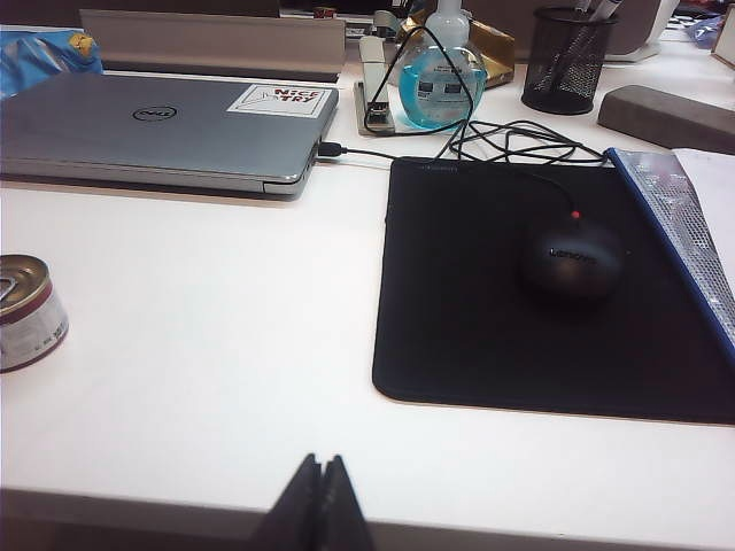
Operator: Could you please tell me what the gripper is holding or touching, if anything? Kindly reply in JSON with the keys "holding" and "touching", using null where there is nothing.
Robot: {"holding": null, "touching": null}
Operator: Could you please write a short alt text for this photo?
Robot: A white desk with a closed laptop, a small can, and a mouse on a black mouse pad, seen from above a gripper.
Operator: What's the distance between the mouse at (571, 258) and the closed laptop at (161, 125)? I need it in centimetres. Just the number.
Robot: 37.7
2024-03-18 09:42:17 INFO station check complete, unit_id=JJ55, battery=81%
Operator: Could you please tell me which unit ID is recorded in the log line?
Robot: JJ55
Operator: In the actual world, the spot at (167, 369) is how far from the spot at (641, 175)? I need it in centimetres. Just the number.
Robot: 39.0
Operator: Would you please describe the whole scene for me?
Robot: A white desk holds a closed Dell laptop with a sticker on its lid, a small can at the left edge, and a black mouse pad with a dark Lenovo mouse on it. Towards the back are a pump bottle of blue liquid, a tangle of black cable and a black mesh pen holder. The dark tips of a gripper show at the bottom of the view.
